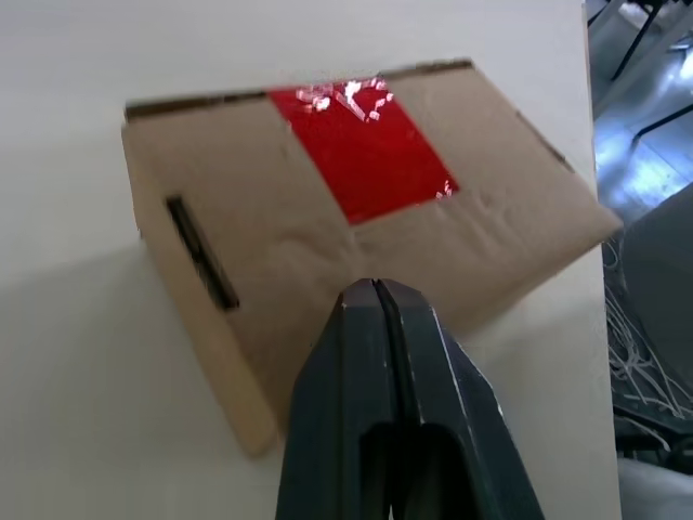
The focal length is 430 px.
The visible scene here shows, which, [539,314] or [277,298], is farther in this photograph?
[539,314]

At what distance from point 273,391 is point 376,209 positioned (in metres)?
0.054

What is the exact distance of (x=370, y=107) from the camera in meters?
0.136

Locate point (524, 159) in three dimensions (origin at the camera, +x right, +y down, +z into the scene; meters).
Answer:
(0.061, -0.034, 0.143)

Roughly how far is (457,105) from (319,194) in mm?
69

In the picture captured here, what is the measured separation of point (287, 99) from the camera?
0.130 metres

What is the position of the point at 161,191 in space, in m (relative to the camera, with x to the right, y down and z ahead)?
(-0.045, -0.017, 0.104)

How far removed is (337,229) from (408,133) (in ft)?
0.152

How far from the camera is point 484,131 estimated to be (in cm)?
14.5

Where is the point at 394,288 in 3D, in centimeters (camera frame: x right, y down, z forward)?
(1.0, 0.6, 8.9)

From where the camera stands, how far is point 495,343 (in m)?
0.161

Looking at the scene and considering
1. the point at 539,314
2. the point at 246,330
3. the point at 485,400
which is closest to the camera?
the point at 485,400

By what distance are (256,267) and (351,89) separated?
0.236 ft

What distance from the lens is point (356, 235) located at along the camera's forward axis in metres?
0.107

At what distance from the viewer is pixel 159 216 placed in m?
0.111

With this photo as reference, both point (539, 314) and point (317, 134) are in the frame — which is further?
point (539, 314)

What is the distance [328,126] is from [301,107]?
1.0 cm

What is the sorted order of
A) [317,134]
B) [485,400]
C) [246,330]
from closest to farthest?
[485,400] → [246,330] → [317,134]

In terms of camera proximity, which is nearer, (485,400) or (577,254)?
(485,400)

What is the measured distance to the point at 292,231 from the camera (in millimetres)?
105

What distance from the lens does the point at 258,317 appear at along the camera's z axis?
9.2 cm

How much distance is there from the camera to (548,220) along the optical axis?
0.432 ft
